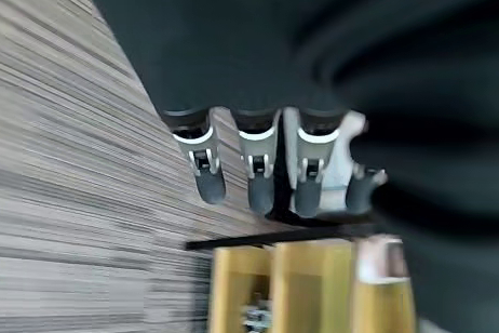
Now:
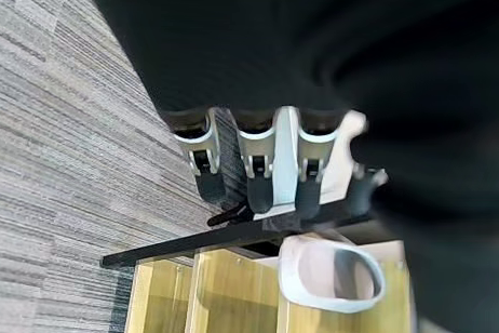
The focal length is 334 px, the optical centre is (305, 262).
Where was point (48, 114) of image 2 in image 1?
[137, 126]
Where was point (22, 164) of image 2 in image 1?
[127, 174]
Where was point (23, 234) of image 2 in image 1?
[134, 230]
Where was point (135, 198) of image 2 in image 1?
hidden
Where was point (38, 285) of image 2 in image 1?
[147, 269]
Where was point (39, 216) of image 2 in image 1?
[142, 215]
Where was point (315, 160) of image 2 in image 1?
on the gripper
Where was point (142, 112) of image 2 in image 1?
hidden
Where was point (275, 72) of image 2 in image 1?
on the gripper
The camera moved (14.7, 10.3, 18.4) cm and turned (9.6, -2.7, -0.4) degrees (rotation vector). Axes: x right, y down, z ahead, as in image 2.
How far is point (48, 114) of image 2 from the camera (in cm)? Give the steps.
In image 1: (137, 126)
Lens distortion: small
Corrected for the turn = (137, 126) rotated by (-9.6, 2.7, 0.4) degrees = (165, 189)
Parallax in x = 165 - 48 = 117 px
Pixels from centre = 165 - 305 = -140 px
Depth = (focal length * move right - pixels from centre * move ahead) / parallax = (334 * 14.7 - (-140) * 18.4) / 117 = (4909.8 - (-2576)) / 117 = 7485.8 / 117 = 64.0 cm
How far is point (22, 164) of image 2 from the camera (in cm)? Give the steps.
In image 1: (127, 174)
Lens distortion: small
Corrected for the turn = (127, 174) rotated by (-9.6, 2.7, 0.4) degrees = (152, 232)
Parallax in x = 152 - 22 = 130 px
Pixels from centre = 152 - 305 = -153 px
Depth = (focal length * move right - pixels from centre * move ahead) / parallax = (334 * 14.7 - (-153) * 18.4) / 130 = (4909.8 - (-2815.2)) / 130 = 7725 / 130 = 59.4 cm
